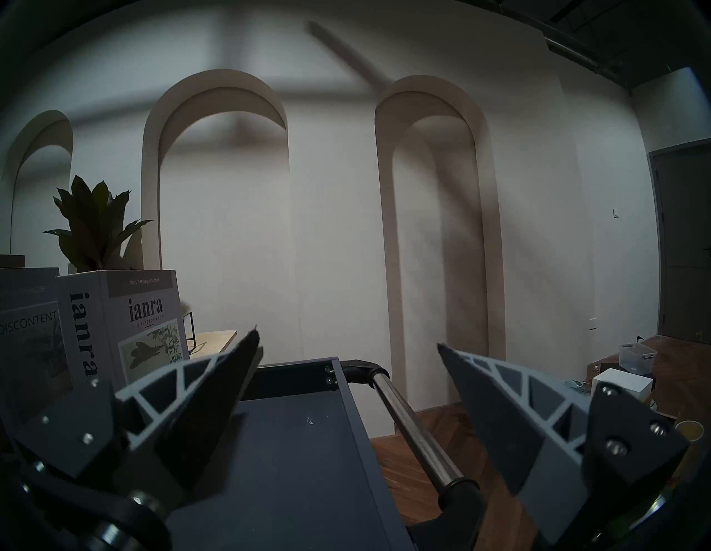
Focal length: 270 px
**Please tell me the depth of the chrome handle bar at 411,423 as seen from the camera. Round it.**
1 ft

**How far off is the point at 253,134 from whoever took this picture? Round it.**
5 ft

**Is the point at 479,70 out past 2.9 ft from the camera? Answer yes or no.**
Yes

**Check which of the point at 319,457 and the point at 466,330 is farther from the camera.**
The point at 466,330

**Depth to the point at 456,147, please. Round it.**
6 ft

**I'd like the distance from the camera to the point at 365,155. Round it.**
5 ft

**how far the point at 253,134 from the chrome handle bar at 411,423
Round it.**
6 ft

